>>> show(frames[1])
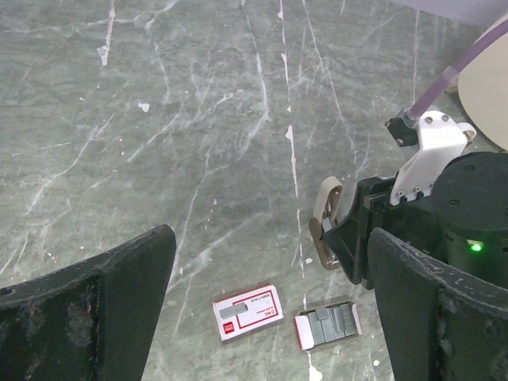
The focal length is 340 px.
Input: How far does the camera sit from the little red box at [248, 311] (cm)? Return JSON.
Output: {"estimate_cm": 34.9}
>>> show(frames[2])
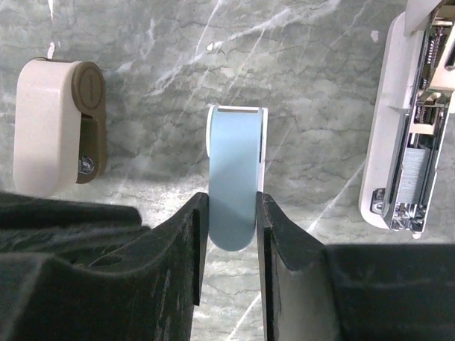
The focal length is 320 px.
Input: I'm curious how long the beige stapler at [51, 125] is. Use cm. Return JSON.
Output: {"estimate_cm": 5.9}
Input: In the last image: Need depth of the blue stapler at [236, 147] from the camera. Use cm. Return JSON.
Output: {"estimate_cm": 13.9}
